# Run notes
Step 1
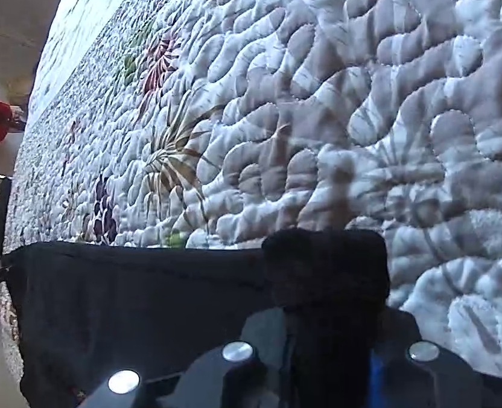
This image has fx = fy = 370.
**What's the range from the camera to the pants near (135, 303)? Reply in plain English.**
0.223 metres, roughly.

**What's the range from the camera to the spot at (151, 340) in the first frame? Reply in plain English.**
The camera is 0.205 metres from the spot at (151, 340) in the first frame.

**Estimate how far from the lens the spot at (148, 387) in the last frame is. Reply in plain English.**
That's 0.075 metres.

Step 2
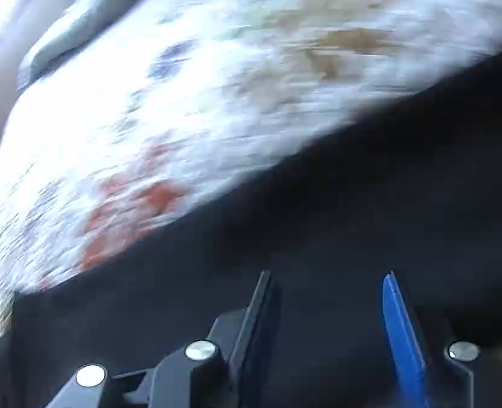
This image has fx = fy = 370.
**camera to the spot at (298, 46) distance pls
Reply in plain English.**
Roughly 0.246 metres from the viewpoint.

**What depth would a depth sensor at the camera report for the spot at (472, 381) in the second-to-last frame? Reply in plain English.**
About 0.059 metres.

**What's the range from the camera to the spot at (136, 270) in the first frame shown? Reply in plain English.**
The depth is 0.225 metres.

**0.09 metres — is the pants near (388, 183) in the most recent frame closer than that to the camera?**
no

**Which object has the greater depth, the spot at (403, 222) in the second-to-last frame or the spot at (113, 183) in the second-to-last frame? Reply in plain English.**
The spot at (113, 183) in the second-to-last frame is farther.

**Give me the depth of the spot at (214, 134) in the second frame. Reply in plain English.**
That's 0.262 metres.

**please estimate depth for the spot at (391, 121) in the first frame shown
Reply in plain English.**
Roughly 0.112 metres from the viewpoint.

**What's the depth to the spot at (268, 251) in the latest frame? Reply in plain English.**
Roughly 0.187 metres.

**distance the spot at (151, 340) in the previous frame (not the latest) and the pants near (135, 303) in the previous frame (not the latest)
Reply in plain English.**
I'd say 0.028 metres.

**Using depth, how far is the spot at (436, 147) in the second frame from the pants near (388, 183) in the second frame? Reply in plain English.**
~0.028 metres

